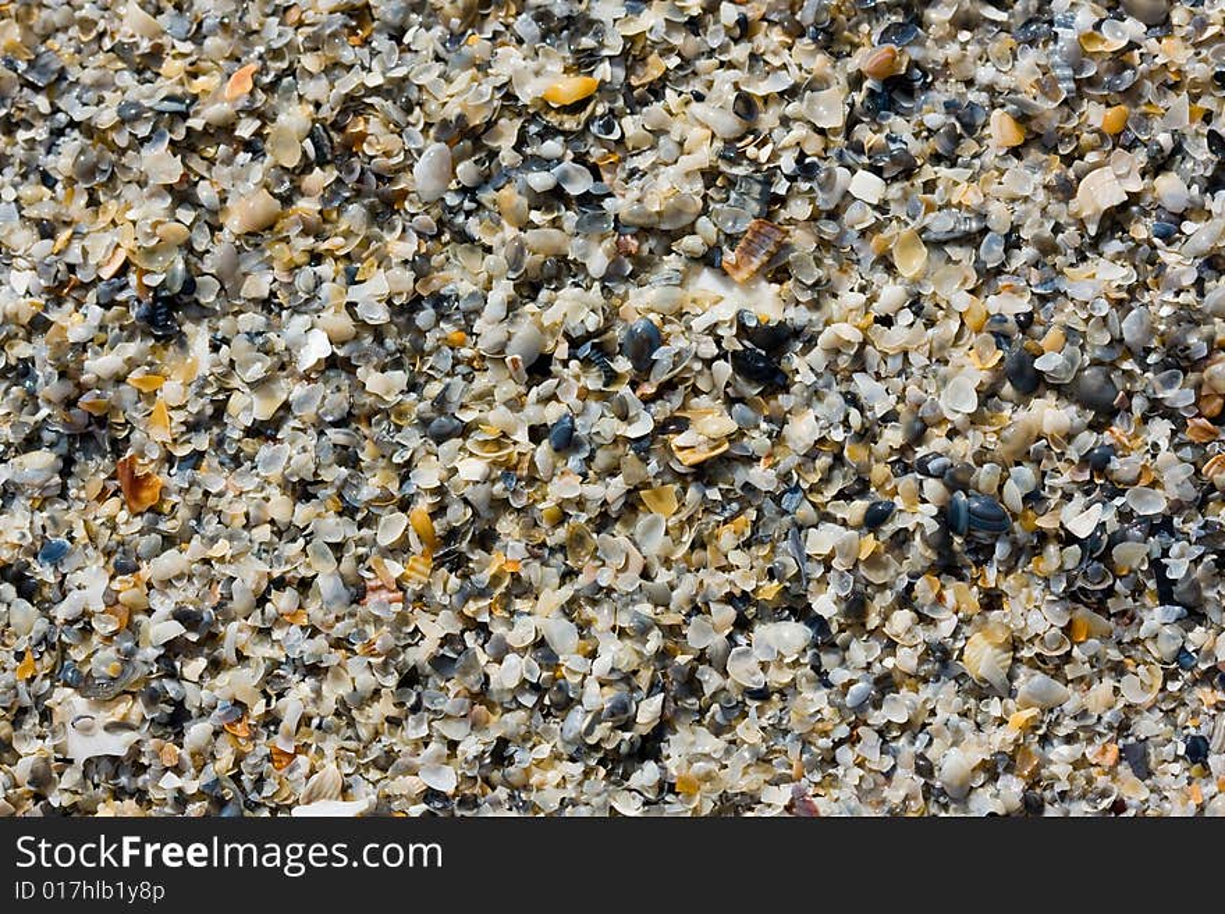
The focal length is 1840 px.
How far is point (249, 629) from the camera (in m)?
0.226
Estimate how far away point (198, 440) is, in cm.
22.8
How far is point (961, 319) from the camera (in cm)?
22.3
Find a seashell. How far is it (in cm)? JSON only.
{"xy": [95, 725], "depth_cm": 22.6}
